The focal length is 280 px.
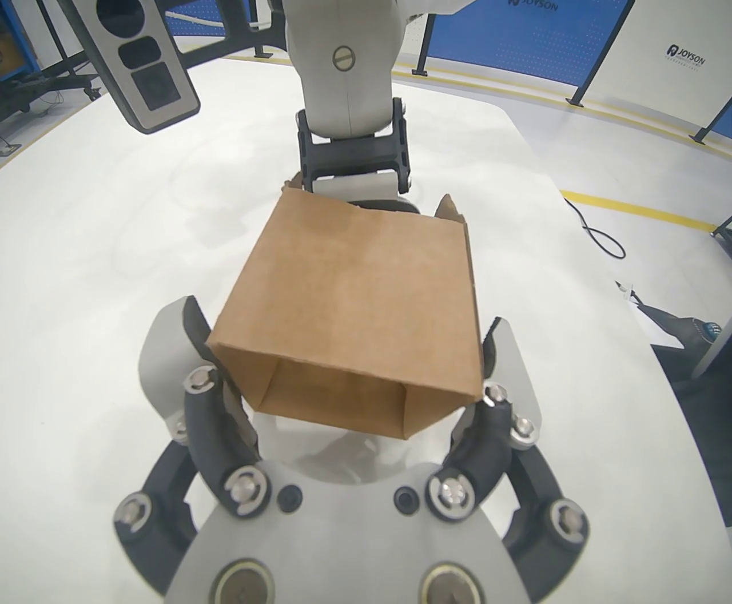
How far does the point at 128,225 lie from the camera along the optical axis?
205 mm

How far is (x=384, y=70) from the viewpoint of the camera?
10.6cm

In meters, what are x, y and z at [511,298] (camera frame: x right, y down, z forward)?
(0.125, -0.007, 0.208)

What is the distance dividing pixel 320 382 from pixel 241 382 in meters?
0.04

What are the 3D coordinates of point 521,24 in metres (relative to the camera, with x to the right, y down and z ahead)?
(1.421, -2.334, 2.036)

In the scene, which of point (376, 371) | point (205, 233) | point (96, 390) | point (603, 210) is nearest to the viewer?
point (376, 371)

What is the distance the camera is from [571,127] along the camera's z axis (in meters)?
2.03

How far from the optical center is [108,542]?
10.2cm

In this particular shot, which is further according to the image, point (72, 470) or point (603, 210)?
point (603, 210)

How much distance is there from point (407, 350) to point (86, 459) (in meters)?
0.16

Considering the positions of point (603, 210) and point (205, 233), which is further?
point (603, 210)

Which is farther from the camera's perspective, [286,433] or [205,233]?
[205,233]

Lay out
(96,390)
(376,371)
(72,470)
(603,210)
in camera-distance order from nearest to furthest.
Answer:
(376,371) → (72,470) → (96,390) → (603,210)

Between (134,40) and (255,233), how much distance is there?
12.7 centimetres

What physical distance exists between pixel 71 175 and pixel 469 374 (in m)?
0.36

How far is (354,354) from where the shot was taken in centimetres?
7.6

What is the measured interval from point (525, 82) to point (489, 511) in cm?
351.4

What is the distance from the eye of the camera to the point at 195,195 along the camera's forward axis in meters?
0.23

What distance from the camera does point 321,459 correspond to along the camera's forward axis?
0.13m

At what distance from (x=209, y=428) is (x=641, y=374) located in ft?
0.88

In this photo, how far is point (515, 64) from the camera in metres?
2.28

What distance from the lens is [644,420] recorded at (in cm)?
16.1

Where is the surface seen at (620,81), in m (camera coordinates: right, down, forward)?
(2.493, -2.072, 2.203)
